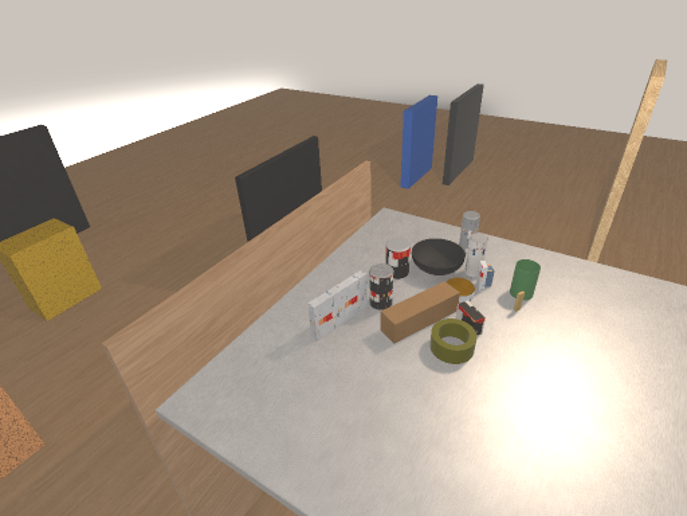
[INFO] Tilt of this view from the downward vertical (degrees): 55
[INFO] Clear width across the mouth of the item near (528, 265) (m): 0.063
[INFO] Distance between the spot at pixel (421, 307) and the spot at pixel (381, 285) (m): 0.122
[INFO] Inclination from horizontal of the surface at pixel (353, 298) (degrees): 90
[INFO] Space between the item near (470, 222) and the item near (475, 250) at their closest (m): 0.082
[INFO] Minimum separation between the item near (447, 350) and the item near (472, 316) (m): 0.011
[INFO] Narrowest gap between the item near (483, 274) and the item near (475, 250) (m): 0.025
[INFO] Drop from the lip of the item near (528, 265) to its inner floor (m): 0.092
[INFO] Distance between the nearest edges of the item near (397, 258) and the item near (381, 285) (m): 0.086
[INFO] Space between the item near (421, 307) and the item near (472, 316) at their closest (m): 0.021
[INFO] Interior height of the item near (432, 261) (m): 0.058
